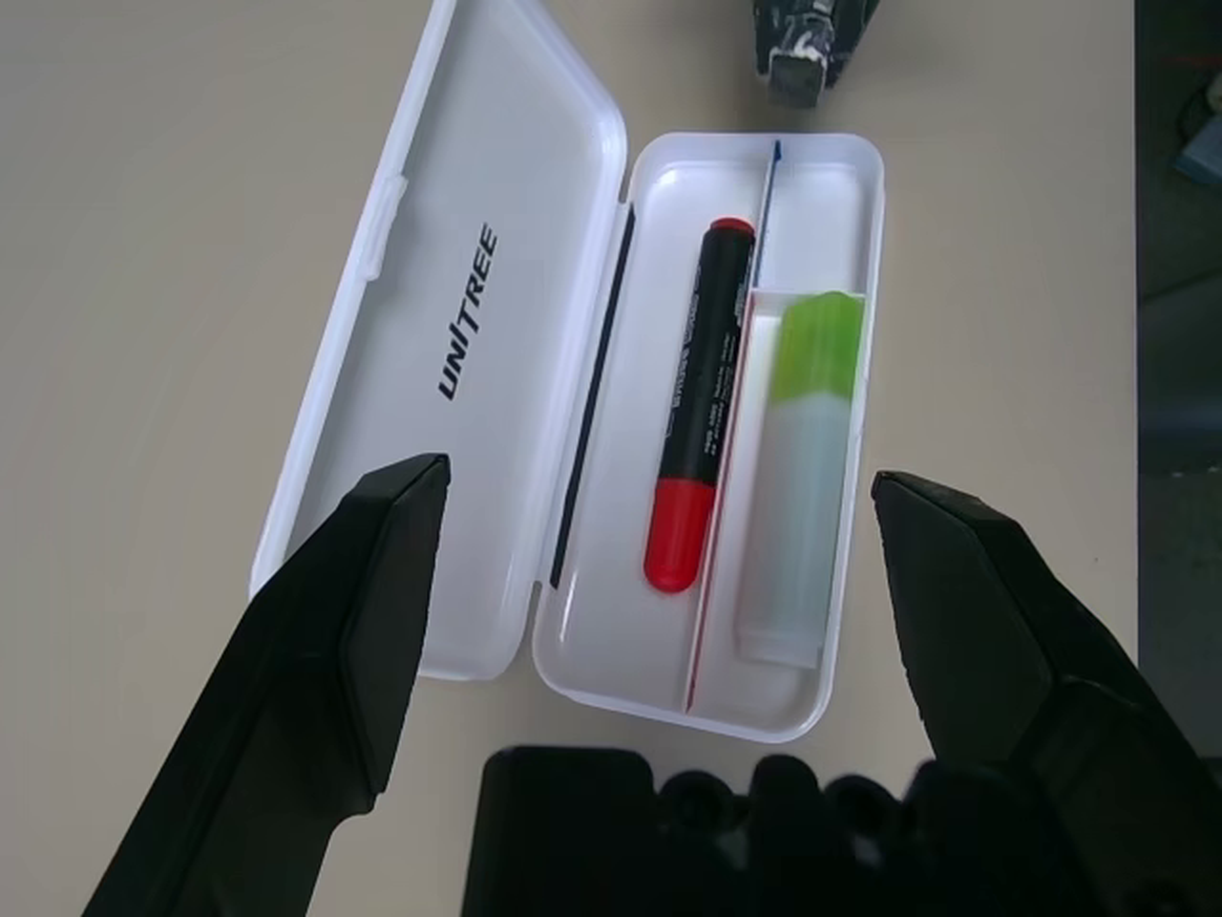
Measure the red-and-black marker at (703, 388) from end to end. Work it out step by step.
Physical size ≈ 12.5 cm
Opposite edges: (666, 591), (736, 218)
Size in pixels = √((736 - 666)² + (591 - 218)²) = 380 px
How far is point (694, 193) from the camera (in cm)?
27.0
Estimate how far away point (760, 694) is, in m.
0.213
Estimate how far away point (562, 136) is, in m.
0.246
